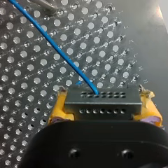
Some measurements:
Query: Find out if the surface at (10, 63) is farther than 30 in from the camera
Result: nope
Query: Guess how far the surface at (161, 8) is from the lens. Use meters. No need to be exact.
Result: 0.32 m
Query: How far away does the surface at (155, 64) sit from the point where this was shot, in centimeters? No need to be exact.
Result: 32 cm
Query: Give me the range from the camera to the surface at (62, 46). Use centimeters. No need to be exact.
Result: 33 cm
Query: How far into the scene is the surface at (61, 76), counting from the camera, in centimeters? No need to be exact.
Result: 33 cm
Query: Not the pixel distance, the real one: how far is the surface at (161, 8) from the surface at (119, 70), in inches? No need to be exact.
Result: 4 in
